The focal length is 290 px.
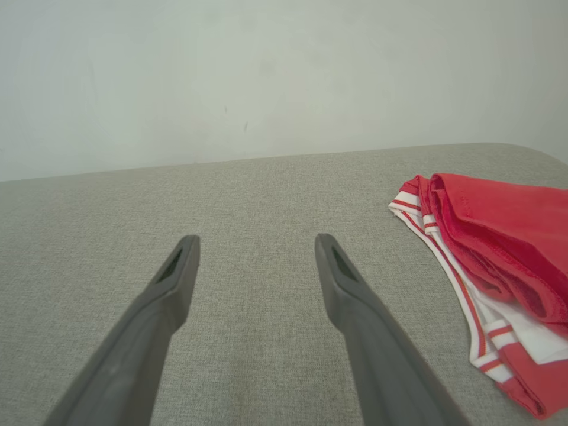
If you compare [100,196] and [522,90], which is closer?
[100,196]

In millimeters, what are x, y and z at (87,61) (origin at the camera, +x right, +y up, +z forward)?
(-340, 263, 472)

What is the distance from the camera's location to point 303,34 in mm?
442

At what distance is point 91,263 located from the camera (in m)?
0.245

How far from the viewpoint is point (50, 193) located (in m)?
0.372

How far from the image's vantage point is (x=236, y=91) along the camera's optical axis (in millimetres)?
495

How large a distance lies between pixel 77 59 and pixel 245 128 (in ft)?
1.026

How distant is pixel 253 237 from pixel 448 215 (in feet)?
0.515

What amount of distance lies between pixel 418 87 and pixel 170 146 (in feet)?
1.500

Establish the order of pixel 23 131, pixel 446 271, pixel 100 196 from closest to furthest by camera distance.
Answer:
pixel 446 271 < pixel 100 196 < pixel 23 131

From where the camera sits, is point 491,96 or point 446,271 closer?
point 446,271

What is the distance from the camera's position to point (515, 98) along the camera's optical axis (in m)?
0.481

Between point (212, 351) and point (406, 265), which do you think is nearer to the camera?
point (212, 351)

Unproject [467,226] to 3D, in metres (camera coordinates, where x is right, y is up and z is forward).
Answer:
(0.132, -0.010, 0.214)

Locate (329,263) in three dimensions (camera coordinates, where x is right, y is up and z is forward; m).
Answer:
(0.014, -0.016, 0.091)

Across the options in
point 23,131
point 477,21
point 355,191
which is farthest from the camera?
point 23,131

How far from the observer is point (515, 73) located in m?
0.460

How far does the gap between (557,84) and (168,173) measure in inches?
24.42

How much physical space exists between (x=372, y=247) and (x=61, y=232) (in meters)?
0.307

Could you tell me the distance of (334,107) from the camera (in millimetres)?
506

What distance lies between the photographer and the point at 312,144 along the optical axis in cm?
54.7

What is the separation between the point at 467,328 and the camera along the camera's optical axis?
182 millimetres

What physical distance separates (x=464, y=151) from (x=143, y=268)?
40.1 cm
